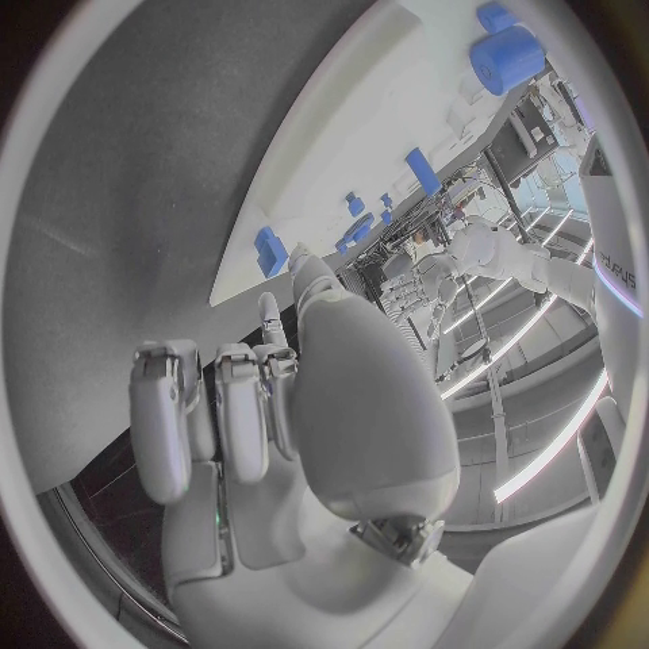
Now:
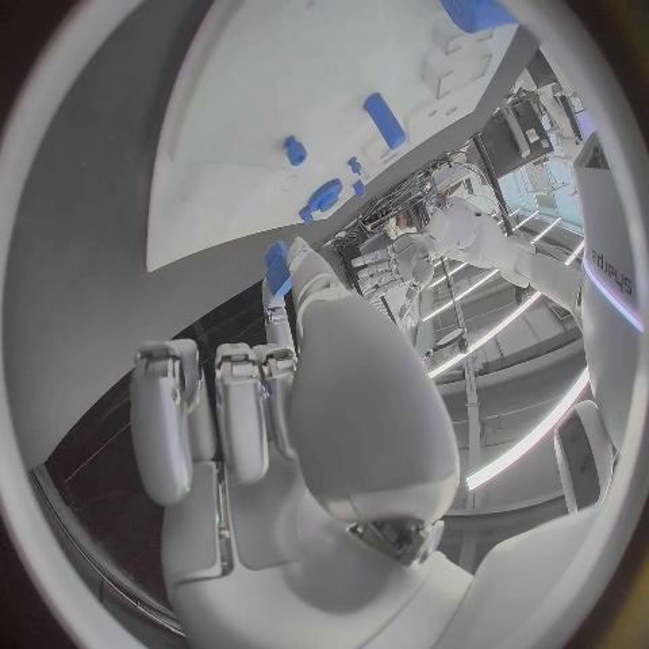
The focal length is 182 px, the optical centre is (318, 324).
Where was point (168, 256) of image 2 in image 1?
[228, 292]
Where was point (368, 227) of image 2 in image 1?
[388, 247]
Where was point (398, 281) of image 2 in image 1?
[423, 301]
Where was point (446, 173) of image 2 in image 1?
[460, 187]
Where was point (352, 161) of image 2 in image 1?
[384, 197]
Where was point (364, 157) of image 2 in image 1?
[394, 191]
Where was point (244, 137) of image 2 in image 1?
[320, 197]
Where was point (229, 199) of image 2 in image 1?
[288, 242]
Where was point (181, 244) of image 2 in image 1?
[243, 281]
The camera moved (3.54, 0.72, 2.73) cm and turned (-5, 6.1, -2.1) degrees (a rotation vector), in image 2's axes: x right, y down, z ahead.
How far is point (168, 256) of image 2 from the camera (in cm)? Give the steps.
Same point in image 1: (228, 292)
Lens distortion: too large to triangulate
Depth ≈ 13.8 cm
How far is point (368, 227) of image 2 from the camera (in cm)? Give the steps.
Same point in image 1: (388, 247)
Lens distortion: too large to triangulate
Depth ≈ 79.6 cm
